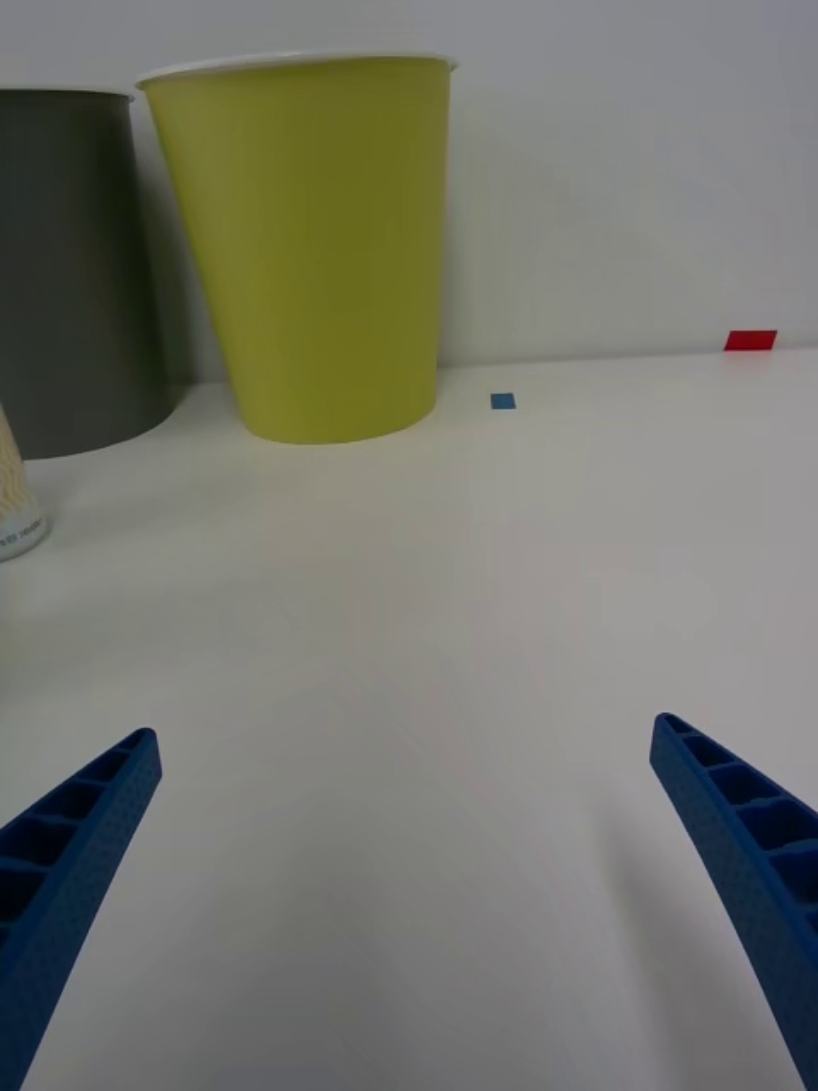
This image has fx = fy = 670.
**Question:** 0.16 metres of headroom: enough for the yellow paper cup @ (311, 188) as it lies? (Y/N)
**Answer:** N.

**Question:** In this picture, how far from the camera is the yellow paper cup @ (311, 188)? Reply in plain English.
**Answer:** 0.39 metres from the camera.

